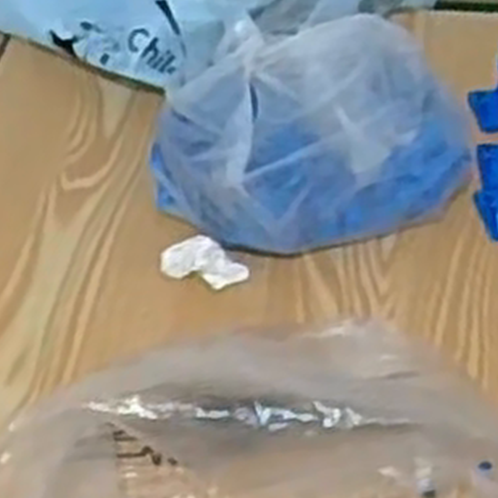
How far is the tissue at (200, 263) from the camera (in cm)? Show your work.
Opposite edges: (162, 251), (249, 275)
Actual size ≈ 5.5 cm
Apparent size = √((249 - 162)² + (275 - 251)²) = 90 px
Focal length ≈ 1170 px
Distance from the camera = focal length × actual size / apparent size = 1170 × 5.5 / 90 = 71.5 cm
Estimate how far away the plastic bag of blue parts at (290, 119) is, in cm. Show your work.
Opposite edges: (150, 151), (471, 149)
Actual size ≈ 19.9 cm
Apparent size = √((471 - 150)² + (151 - 149)²) = 321 px
Distance from the camera = focal length × actual size / apparent size = 1170 × 19.9 / 321 = 72.5 cm
